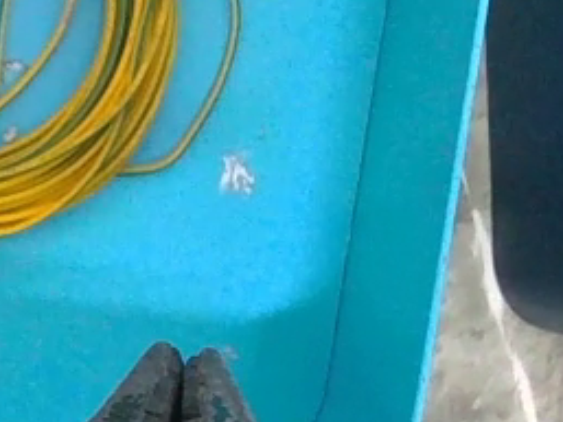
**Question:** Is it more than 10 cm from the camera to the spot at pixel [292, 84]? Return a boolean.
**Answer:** true

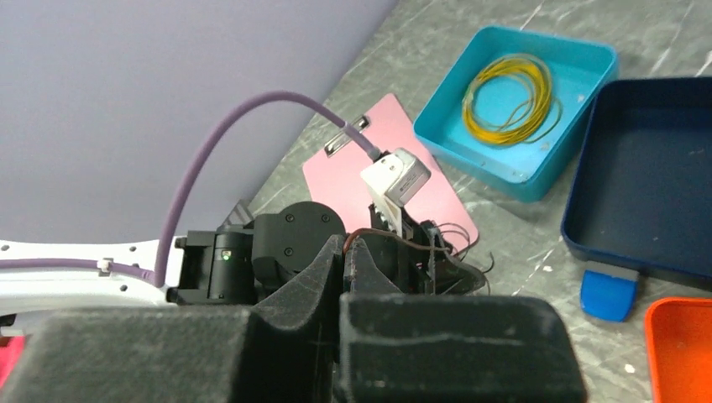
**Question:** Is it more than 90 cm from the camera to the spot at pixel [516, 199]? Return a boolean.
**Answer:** false

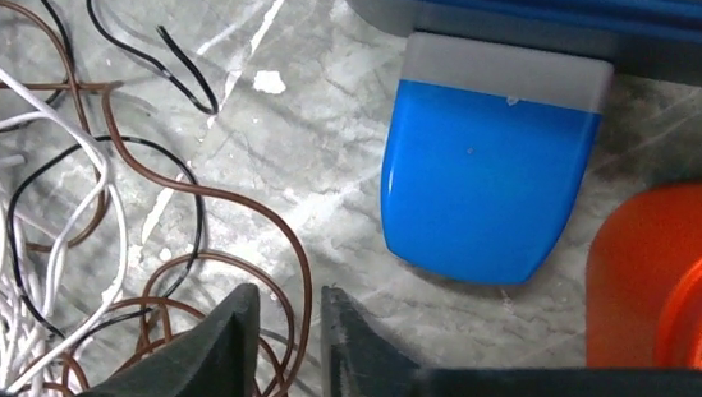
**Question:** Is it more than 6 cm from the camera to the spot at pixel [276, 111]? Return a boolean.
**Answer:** true

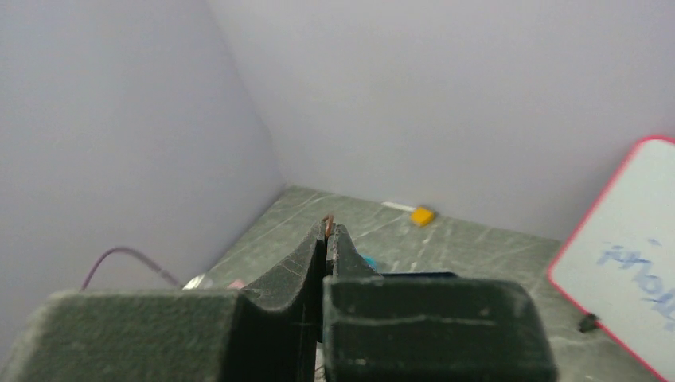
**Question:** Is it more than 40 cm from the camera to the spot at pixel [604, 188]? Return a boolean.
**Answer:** true

